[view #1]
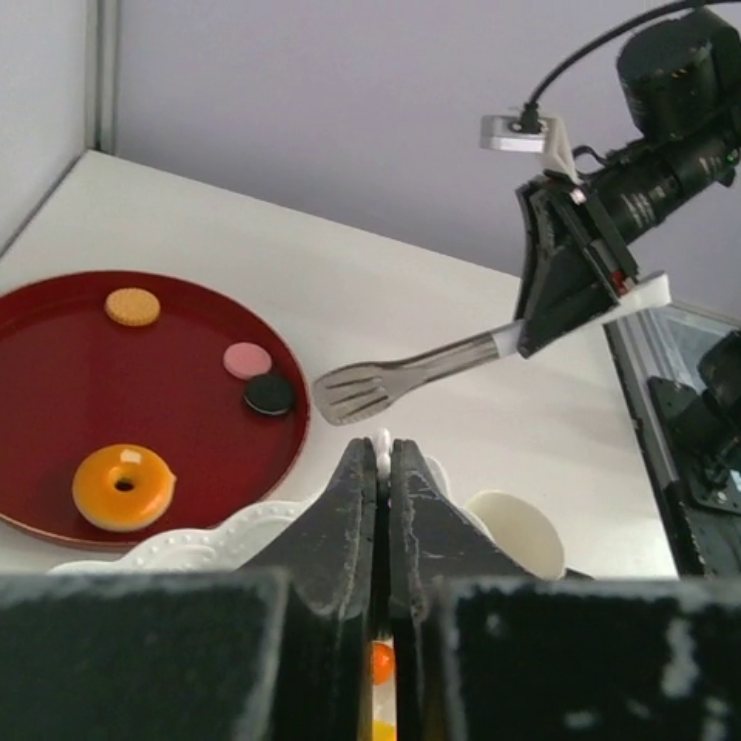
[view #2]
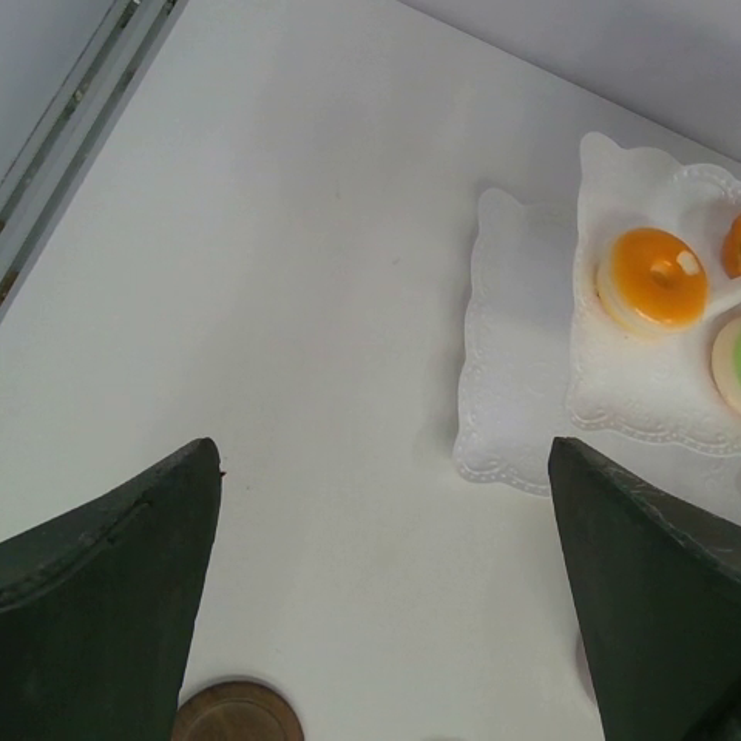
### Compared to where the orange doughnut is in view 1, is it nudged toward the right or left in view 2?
Right

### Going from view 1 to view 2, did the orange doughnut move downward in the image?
No

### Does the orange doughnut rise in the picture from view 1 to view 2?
Yes

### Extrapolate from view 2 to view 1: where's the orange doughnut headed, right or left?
Left

